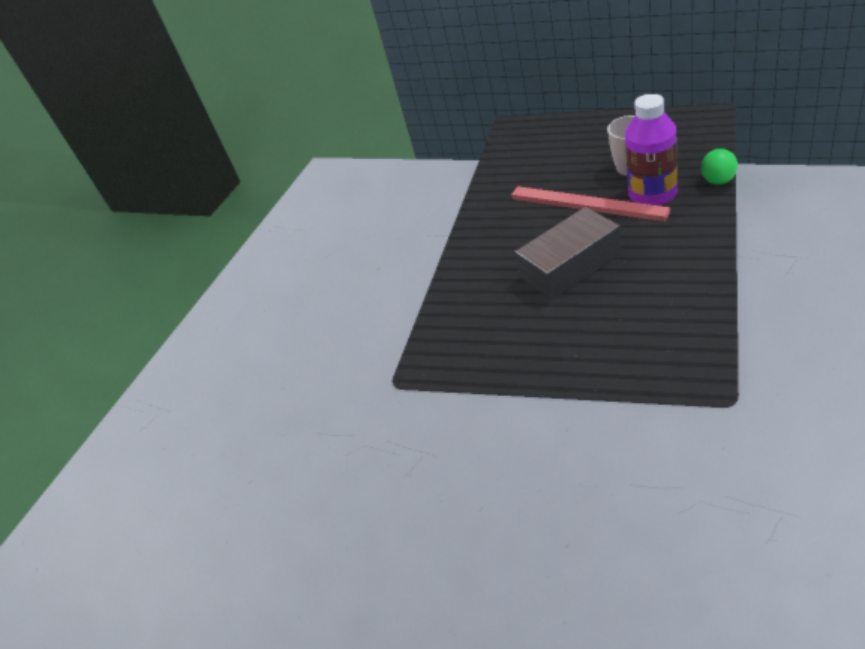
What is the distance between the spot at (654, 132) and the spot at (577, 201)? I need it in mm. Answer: About 123 millimeters.
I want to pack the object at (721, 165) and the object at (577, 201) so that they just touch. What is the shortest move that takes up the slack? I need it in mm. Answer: About 59 millimeters.
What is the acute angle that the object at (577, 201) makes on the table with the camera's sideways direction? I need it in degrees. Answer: About 31 deg.
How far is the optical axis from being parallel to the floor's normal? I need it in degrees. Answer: About 48 deg.
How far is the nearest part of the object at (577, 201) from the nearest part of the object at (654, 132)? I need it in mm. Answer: About 6 millimeters.
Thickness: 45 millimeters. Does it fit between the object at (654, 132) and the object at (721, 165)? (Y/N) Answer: N.
